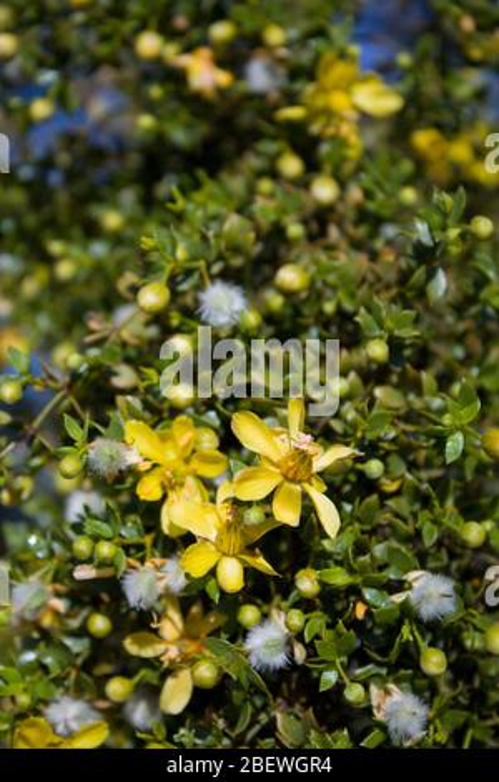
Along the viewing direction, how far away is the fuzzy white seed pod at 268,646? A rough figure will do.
27 centimetres

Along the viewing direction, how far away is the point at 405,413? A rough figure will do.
30 centimetres

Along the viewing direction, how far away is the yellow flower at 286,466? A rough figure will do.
27 centimetres

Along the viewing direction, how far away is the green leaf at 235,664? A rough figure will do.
27 centimetres

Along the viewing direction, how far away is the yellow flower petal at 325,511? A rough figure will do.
27 centimetres

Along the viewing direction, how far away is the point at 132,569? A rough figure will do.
29 centimetres

